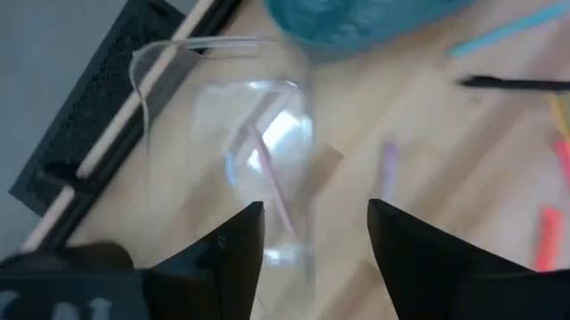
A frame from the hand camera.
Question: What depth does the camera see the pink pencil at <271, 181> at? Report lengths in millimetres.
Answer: 361 mm

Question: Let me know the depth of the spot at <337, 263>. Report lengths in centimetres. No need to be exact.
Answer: 36 cm

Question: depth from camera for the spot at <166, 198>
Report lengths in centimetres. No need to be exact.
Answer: 38 cm

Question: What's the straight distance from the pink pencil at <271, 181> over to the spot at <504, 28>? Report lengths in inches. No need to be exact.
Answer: 13 in

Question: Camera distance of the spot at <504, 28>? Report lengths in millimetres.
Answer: 332 mm

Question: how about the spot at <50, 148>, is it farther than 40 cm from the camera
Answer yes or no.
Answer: yes

